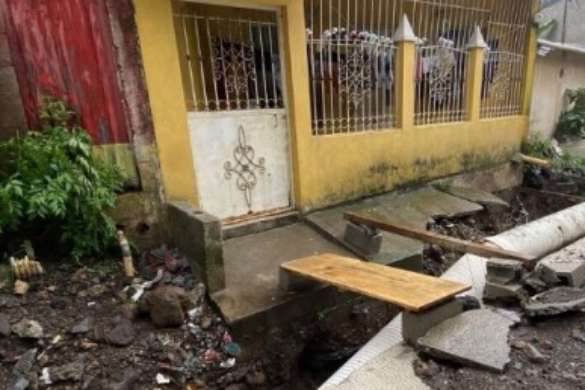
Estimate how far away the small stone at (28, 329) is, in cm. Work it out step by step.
Edge pixels: (12, 326), (44, 331)
True size ≈ 22.0 cm
Size in the image = √((44 − 12)² + (331 − 326)²) = 32 px
Focal length ≈ 430 px
Distance from the camera = focal length × true size ÷ size in the image = 430 × 22.0 ÷ 32 = 295.6 cm
